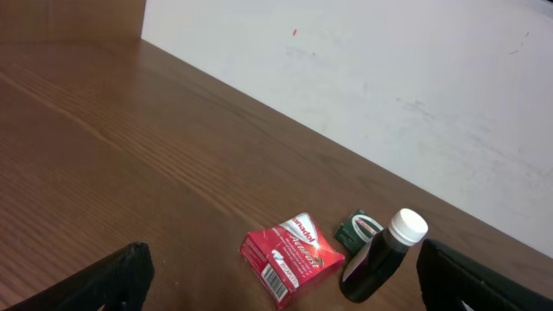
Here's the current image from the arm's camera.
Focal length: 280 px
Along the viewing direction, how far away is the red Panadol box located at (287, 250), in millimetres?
Maybe 272 millimetres.
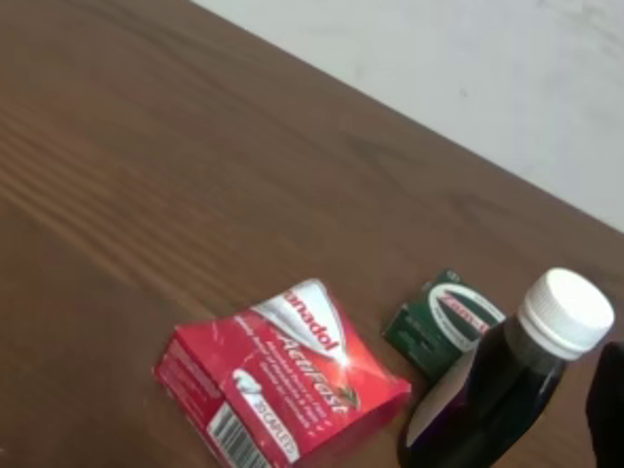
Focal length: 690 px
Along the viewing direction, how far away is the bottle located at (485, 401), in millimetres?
Maybe 274 millimetres.
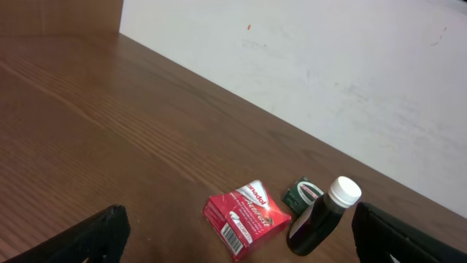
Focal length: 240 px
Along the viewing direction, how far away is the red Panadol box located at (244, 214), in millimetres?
Maybe 271 millimetres.
